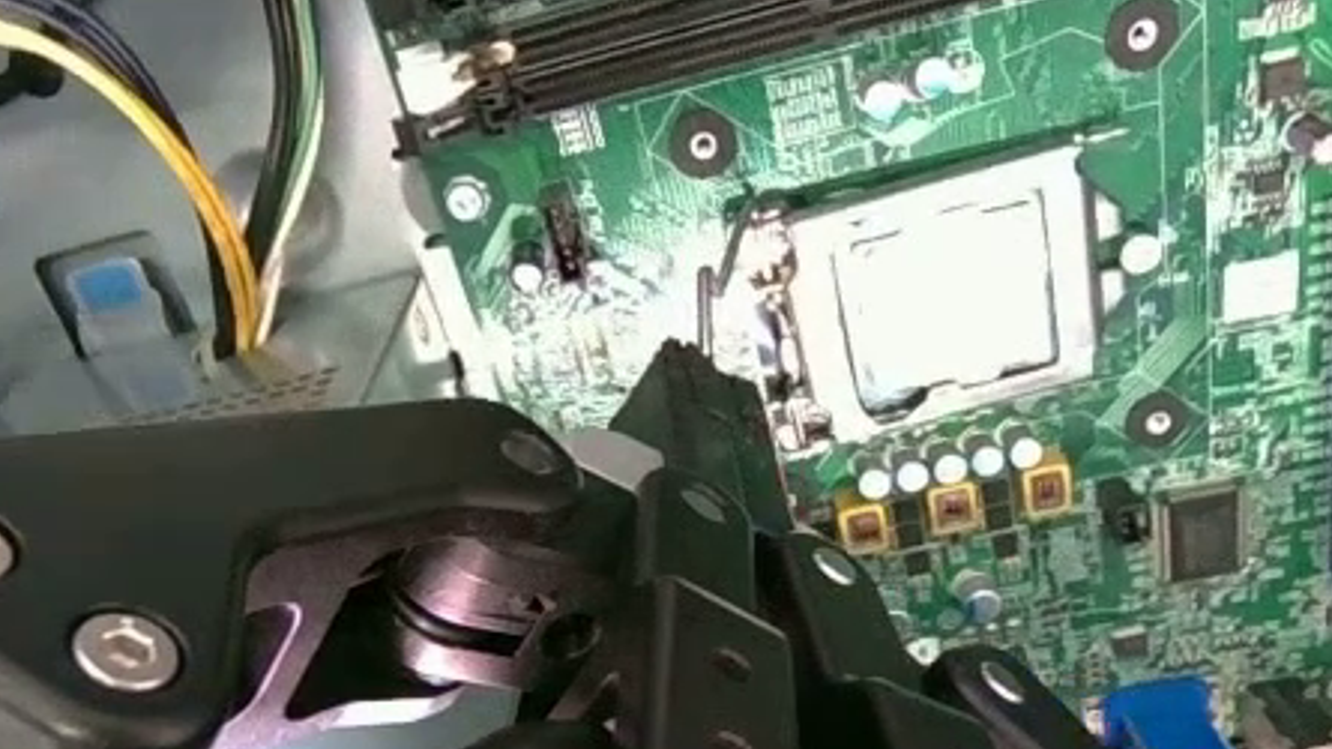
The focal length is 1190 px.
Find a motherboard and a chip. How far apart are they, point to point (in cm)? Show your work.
Motherboard: at (1004, 115), depth ≈ 20.5 cm
Chip: at (1201, 522), depth ≈ 24.3 cm
Gap across the image ≈ 8.9 cm
Depth gap = 24.3 − 20.5 = 3.8 cm
Distance = √(gap across the image² + depth gap²) = √(8.9² + 3.8²) = 9.7 cm
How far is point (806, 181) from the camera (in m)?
0.21
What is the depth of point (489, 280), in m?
0.22
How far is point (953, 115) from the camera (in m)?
0.20
